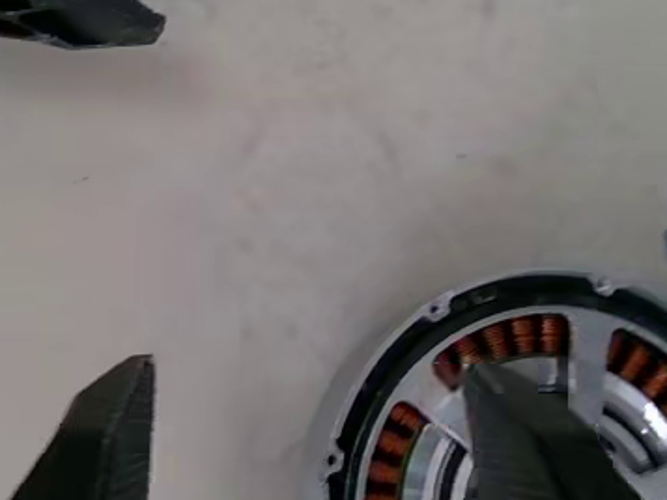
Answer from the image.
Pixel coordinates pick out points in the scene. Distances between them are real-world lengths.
How far from pixel (x=410, y=122) is pixel (x=221, y=17)?
about 2 inches
Depth estimate for pixel (x=96, y=314), please.
about 6 inches
Could you estimate how far pixel (x=221, y=17) is from the camera?
about 7 inches
Say whether pixel (x=529, y=183) is located less than 3 inches from the camera that shot this. Write 1 for yes and 0 for no.
0
Estimate the camera's range to pixel (x=189, y=30).
about 7 inches
What depth would a depth sensor at the camera report for pixel (x=410, y=122)?
about 7 inches
Can you measure pixel (x=96, y=314) to pixel (x=516, y=152)?
about 4 inches
